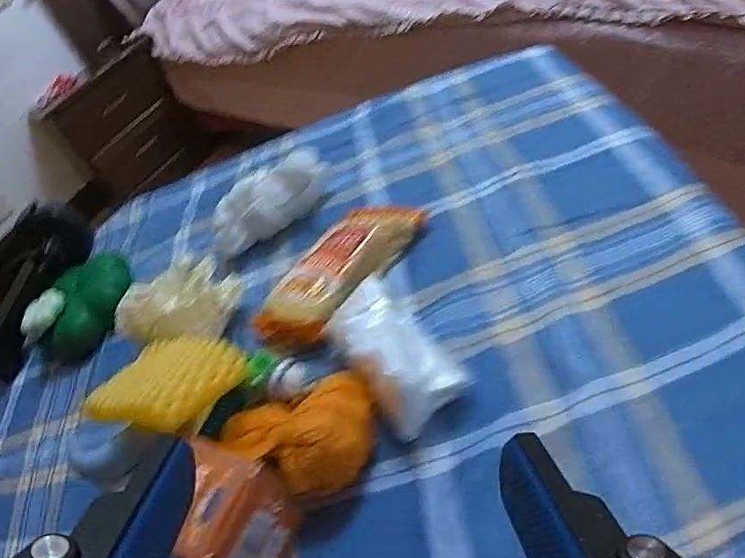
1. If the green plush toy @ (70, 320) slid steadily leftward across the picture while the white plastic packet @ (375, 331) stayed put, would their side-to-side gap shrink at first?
no
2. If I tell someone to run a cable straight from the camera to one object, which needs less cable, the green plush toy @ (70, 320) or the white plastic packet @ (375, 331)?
the white plastic packet
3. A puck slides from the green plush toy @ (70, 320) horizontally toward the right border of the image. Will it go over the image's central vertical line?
yes
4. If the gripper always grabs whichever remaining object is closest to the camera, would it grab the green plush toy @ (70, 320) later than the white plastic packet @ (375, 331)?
yes
